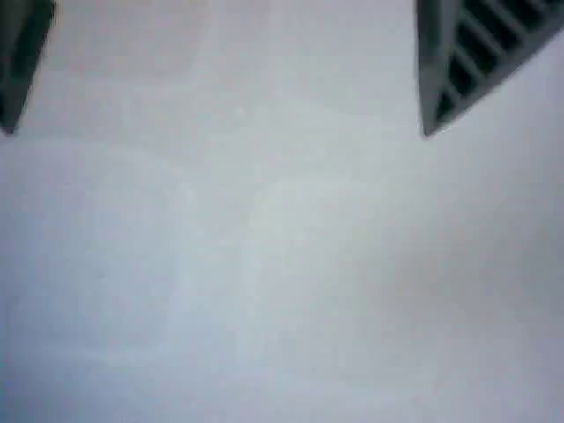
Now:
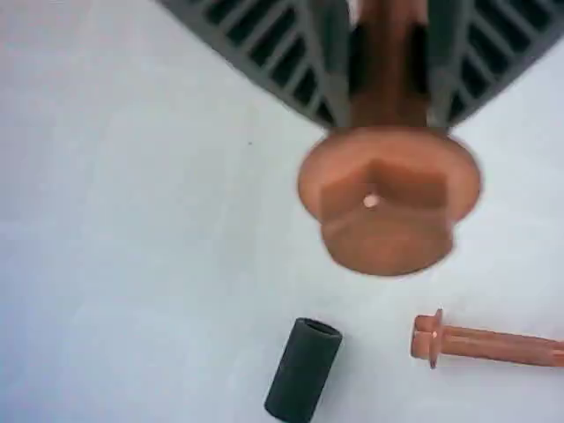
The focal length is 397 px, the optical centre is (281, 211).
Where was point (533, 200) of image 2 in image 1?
out of view
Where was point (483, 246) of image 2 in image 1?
out of view
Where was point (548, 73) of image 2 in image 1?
out of view
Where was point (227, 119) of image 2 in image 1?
out of view
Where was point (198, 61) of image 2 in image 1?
out of view
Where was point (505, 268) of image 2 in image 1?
out of view
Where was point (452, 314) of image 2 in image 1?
out of view
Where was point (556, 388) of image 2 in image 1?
out of view
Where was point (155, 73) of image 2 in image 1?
out of view
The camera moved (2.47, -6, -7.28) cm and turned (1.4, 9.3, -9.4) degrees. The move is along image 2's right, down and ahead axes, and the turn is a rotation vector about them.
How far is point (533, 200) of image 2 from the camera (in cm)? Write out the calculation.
In image 1: out of view, so can't triangulate
Depth by eye ≈ 34.2 cm
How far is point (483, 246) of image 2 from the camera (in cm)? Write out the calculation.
In image 1: out of view, so can't triangulate
Depth by eye ≈ 33.2 cm
